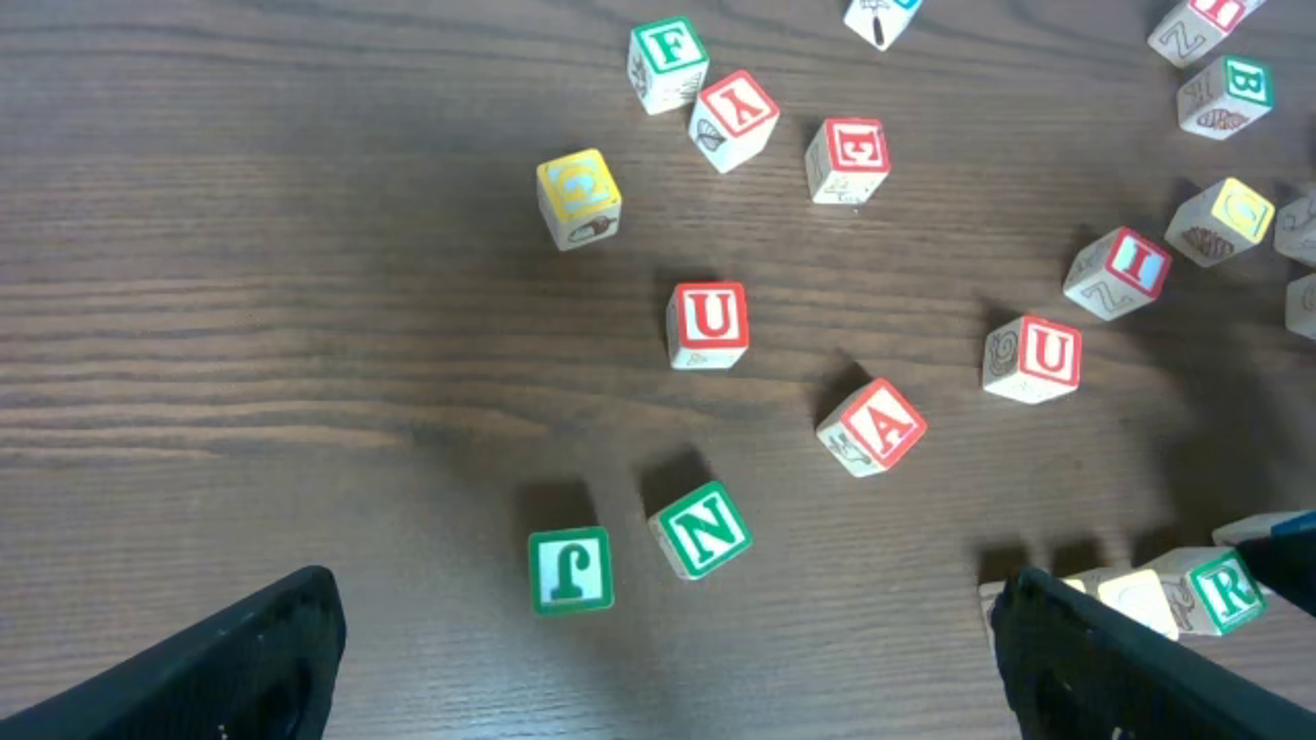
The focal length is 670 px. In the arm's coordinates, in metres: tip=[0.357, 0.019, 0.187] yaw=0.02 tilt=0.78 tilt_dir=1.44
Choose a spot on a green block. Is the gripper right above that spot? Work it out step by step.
Green block: at (568, 551)
Where the gripper would land: (594, 595)
Offset right in the picture ≈ -0.011 m
Offset up in the picture ≈ 0.016 m
Picture right, in the arm's axes = (cos(yaw), sin(yaw)) = (cos(0.02), sin(0.02)) = (1.000, 0.020)
Picture up, in the arm's axes = (-sin(yaw), cos(yaw)) = (-0.020, 1.000)
Move = offset right × picture right + offset up × picture up = -0.011 × (1.000, 0.020) + 0.016 × (-0.020, 1.000) = (-0.011, 0.016) m
Goal = tip + move = (0.357, 0.019) + (-0.011, 0.016) = (0.346, 0.035) m
Distance to move = √((-0.011)² + 0.016²) = 0.019 m
Lined up (within 0.02 m)? 0.019 < 0.02, so yes
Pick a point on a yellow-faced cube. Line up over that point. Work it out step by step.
Yellow-faced cube: at (578, 186)
Where the gripper would land: (594, 595)
Offset right in the picture ≈ -0.015 m
Offset up in the picture ≈ 0.172 m
Picture right, in the arm's axes = (cos(yaw), sin(yaw)) = (cos(0.02), sin(0.02)) = (1.000, 0.020)
Picture up, in the arm's axes = (-sin(yaw), cos(yaw)) = (-0.020, 1.000)
Move = offset right × picture right + offset up × picture up = -0.015 × (1.000, 0.020) + 0.172 × (-0.020, 1.000) = (-0.018, 0.172) m
Goal = tip + move = (0.357, 0.019) + (-0.018, 0.172) = (0.339, 0.191) m
Distance to move = √((-0.018)² + 0.172²) = 0.173 m
Lined up before moving (within 0.02 m)? 0.173 ≥ 0.02, so no
